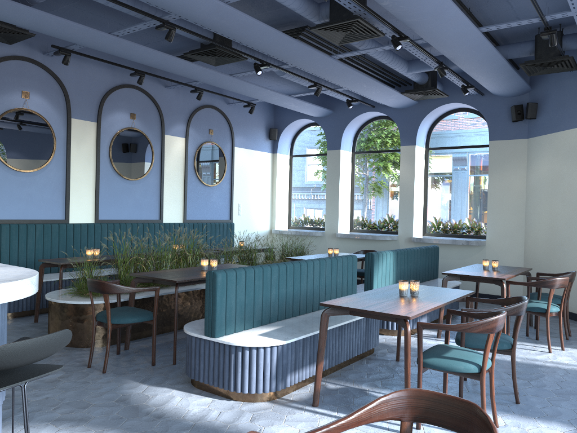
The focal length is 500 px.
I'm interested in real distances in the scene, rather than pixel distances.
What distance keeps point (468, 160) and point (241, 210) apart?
14.8ft

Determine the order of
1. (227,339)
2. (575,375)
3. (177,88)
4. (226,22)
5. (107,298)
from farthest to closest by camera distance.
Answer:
(177,88), (226,22), (575,375), (107,298), (227,339)

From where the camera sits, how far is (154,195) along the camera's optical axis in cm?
852

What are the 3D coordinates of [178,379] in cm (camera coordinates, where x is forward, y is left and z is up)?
(414, 91, -135)

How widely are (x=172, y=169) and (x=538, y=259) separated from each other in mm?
6195

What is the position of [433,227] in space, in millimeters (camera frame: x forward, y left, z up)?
(9489, -2755, -209)

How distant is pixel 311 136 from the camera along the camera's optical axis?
1114 cm

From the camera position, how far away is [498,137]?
8330 mm

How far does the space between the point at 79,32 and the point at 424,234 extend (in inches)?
266

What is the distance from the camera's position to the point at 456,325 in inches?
125

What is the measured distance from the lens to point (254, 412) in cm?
350

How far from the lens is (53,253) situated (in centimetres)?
703

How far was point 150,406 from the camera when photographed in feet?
11.7

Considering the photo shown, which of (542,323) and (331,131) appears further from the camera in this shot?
(331,131)

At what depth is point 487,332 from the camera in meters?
3.14

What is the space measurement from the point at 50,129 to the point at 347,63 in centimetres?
455

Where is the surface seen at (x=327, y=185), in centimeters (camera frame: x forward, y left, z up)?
(1029, -81, 64)

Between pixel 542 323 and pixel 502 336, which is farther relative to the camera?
pixel 542 323

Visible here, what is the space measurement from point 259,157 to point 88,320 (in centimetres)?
638

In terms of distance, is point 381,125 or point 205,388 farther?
point 381,125

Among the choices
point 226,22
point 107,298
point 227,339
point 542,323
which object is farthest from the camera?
point 542,323

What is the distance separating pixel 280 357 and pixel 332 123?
23.7 ft

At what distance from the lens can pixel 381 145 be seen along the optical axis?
10.1 m
